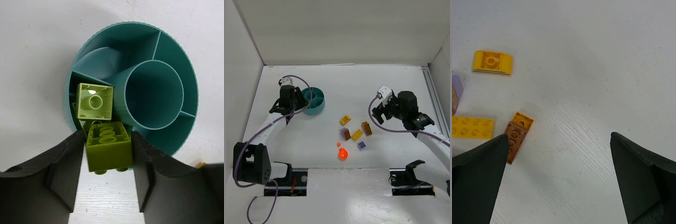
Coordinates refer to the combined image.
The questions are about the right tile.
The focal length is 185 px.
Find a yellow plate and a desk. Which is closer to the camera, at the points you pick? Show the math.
Yellow plate: pixel (470, 127), depth ~ 27.8 cm
Desk: pixel (611, 56), depth ~ 35.9 cm
Depths: 27.8 < 35.9
Closer: yellow plate
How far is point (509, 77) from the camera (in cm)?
31.8
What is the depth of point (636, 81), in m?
0.361
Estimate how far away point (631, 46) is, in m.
0.371
